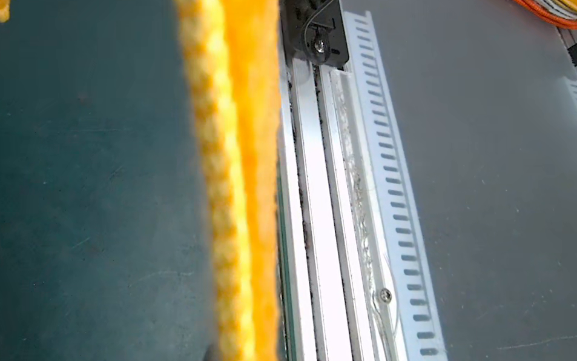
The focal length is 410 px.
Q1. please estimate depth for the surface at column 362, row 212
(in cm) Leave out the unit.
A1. 35.1

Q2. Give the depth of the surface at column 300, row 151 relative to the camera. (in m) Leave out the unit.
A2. 0.349

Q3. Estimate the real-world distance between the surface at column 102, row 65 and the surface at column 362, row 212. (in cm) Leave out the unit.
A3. 23.5

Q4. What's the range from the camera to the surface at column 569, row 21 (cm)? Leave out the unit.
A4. 64.0

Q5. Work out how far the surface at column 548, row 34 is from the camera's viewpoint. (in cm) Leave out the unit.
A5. 62.7

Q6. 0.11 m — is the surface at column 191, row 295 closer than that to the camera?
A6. no

